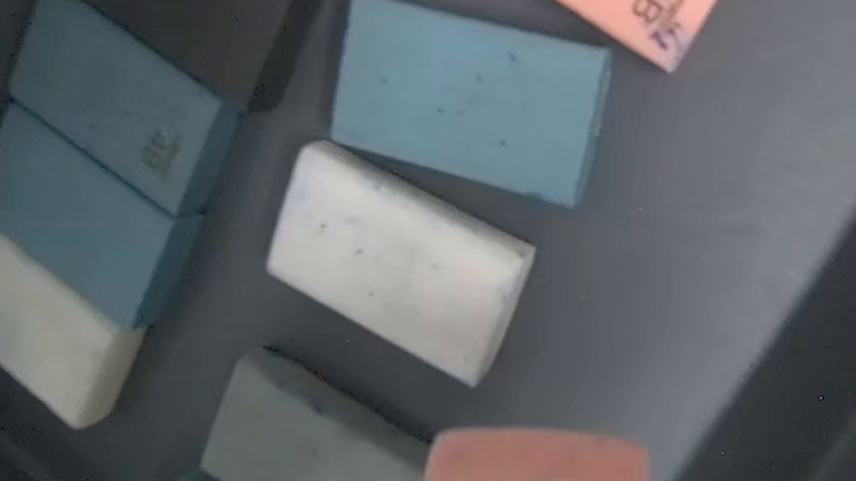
Question: longest dimension the white eraser located at column 407, row 265
Answer: About 4.5 cm

Question: Work out how far the white eraser located at column 407, row 265 is from the camera's viewpoint.
Answer: About 13.0 cm

Question: how wide the white eraser located at column 407, row 265 is?
Answer: About 2.6 cm

